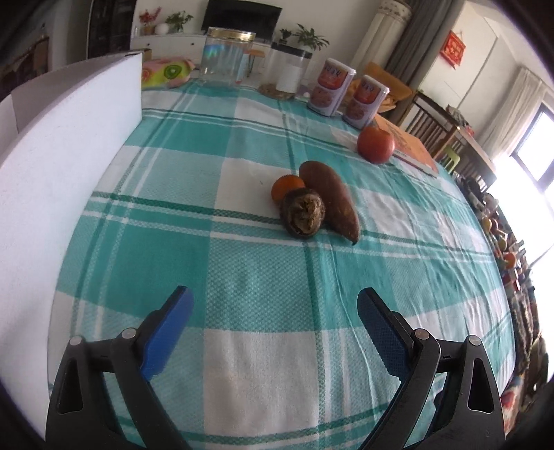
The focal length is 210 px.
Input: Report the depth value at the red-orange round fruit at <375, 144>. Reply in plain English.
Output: From where the picture was taken, the red-orange round fruit at <375, 144> is about 11.9 inches away.
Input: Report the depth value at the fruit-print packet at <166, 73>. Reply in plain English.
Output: From where the picture was taken, the fruit-print packet at <166, 73> is about 10.8 inches away.
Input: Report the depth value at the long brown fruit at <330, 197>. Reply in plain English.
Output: From where the picture was taken, the long brown fruit at <330, 197> is about 7.6 inches away.
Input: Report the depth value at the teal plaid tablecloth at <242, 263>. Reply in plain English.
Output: From where the picture was taken, the teal plaid tablecloth at <242, 263> is about 6.3 inches away.
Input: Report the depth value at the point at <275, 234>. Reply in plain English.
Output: From where the picture was taken, the point at <275, 234> is about 7.3 inches away.
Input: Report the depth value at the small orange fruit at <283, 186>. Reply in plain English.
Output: From where the picture was taken, the small orange fruit at <283, 186> is about 7.4 inches away.
